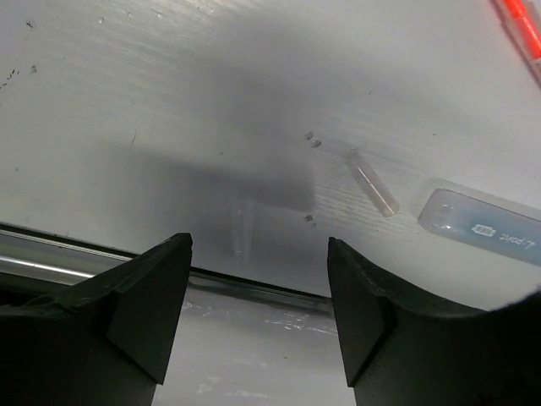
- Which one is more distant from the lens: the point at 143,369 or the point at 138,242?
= point at 138,242
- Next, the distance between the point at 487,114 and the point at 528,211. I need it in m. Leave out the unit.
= 0.068
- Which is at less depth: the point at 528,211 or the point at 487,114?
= point at 487,114
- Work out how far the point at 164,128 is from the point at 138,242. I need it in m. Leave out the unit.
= 0.060
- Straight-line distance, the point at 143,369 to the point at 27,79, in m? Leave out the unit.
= 0.117
